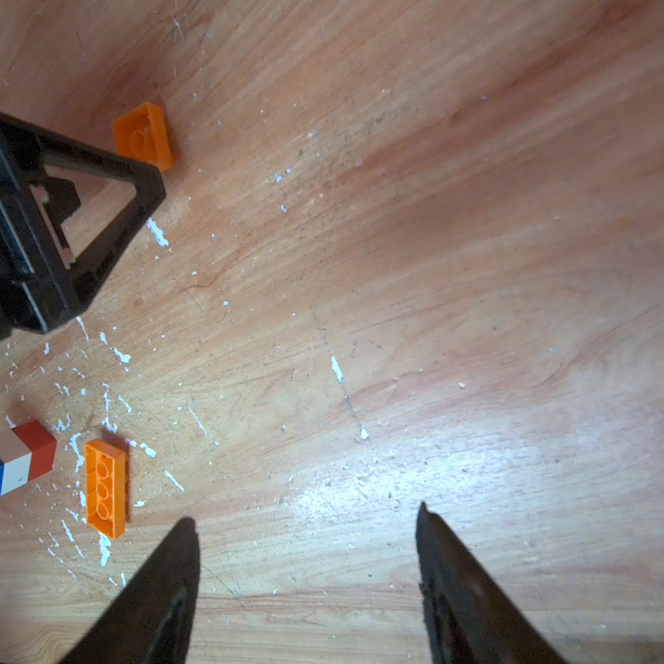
<question>Would moving the gripper 6 cm in its pointing direction leave it still before the long orange brick at pixel (x=104, y=487)?
A) Yes B) No</question>
<answer>A) Yes</answer>
